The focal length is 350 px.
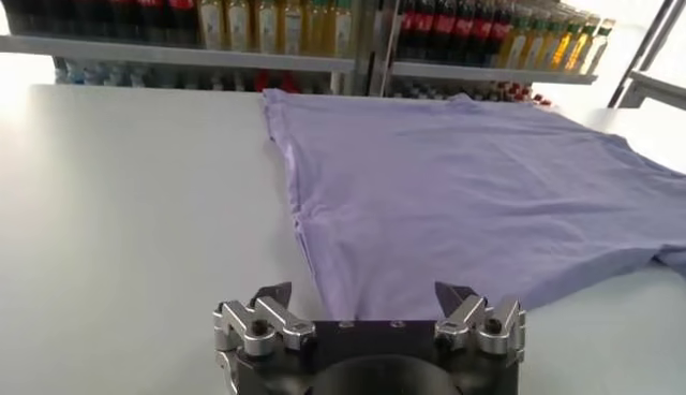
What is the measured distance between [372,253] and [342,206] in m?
0.066

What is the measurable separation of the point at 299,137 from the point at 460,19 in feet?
3.005

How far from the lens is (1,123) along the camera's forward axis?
0.374 metres

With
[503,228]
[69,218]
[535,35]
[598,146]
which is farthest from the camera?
[535,35]

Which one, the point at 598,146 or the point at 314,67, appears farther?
the point at 314,67

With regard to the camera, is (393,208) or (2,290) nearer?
(2,290)

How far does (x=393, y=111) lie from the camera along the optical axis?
553 mm

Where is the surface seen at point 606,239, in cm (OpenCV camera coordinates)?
(25.6, 3.6, 34.1)

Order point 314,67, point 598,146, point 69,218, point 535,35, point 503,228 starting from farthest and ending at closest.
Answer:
point 535,35, point 314,67, point 598,146, point 503,228, point 69,218

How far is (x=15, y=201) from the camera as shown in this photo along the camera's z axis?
0.285m

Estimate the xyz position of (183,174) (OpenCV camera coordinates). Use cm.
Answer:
(-15.6, -2.8, 34.6)

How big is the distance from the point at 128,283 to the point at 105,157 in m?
0.178

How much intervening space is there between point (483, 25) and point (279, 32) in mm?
646

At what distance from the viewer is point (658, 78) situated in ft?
3.695

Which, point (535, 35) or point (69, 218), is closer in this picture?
point (69, 218)

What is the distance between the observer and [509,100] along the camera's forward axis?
54.81 inches

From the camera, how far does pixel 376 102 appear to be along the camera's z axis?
0.573 metres

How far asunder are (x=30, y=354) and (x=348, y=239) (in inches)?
8.34

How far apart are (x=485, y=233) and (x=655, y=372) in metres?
0.148

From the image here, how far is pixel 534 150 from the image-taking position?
0.506 meters

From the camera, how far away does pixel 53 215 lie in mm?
278

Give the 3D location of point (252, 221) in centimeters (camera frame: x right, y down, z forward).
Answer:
(-7.8, 1.6, 30.5)

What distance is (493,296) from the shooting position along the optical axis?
10.34 inches
